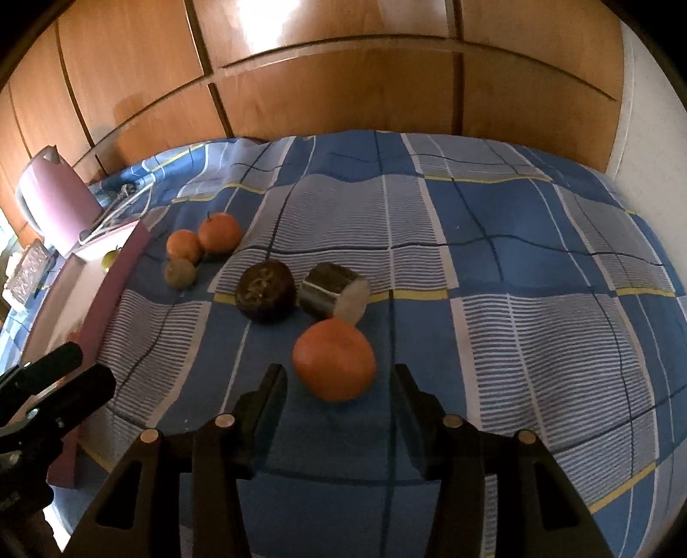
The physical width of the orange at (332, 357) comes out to 1.4 inches.
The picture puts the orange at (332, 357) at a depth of 4.5 inches.
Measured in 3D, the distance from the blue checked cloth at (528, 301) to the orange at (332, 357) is 5.4 inches.
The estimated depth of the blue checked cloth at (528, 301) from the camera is 5.7 inches.
